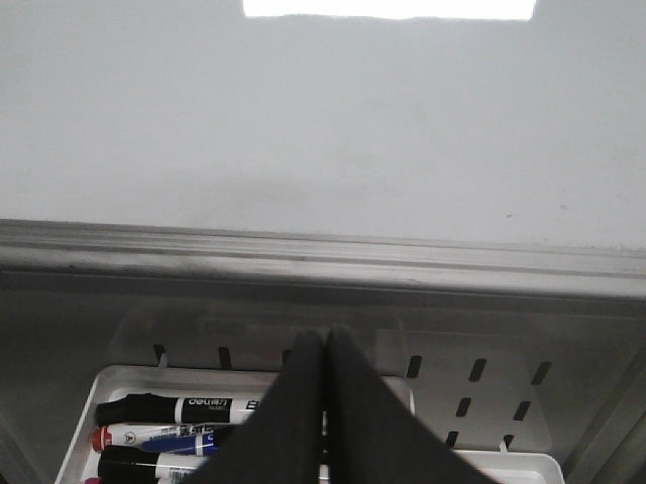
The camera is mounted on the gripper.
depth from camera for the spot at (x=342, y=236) The camera is 20.0 cm from the spot at (x=342, y=236).
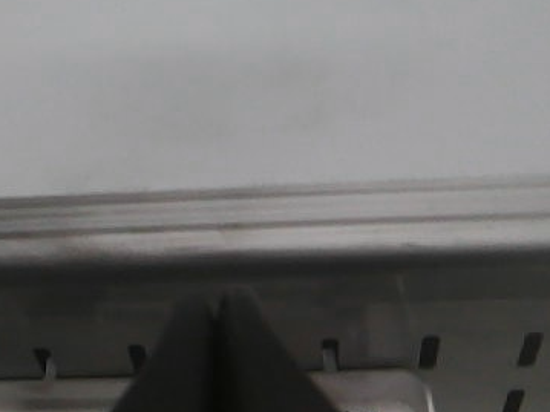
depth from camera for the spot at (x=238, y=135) The camera is 19.8 cm from the spot at (x=238, y=135).
